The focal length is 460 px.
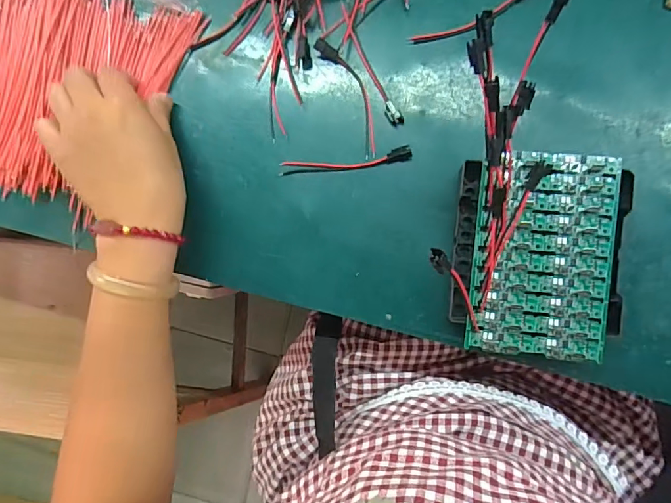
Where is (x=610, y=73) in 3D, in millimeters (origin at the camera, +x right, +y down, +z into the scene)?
(198, -128, 337)

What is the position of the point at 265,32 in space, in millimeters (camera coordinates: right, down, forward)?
(-55, -171, 373)

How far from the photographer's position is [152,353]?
330 mm

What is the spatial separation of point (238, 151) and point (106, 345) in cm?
17.3

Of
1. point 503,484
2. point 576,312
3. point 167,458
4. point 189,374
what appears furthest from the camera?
point 189,374

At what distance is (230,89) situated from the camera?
375mm

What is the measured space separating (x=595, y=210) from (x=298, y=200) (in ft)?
0.692

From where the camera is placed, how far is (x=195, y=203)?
14.56 inches

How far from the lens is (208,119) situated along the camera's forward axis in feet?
1.230

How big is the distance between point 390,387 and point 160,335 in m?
0.205

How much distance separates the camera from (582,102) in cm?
33.9

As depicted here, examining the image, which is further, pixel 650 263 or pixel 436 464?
pixel 650 263

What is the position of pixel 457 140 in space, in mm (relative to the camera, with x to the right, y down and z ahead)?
(92, -83, 350)

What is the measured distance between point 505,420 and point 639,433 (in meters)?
0.190

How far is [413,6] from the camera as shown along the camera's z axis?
0.358 metres

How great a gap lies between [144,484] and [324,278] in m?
0.194

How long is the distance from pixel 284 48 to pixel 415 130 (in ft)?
0.394

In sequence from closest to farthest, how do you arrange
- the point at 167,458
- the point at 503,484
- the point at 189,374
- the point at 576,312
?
the point at 503,484, the point at 576,312, the point at 167,458, the point at 189,374

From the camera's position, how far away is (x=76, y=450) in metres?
0.310

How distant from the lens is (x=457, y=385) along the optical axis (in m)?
0.394

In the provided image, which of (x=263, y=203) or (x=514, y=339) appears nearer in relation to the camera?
(x=514, y=339)

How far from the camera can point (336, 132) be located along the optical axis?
0.363 metres
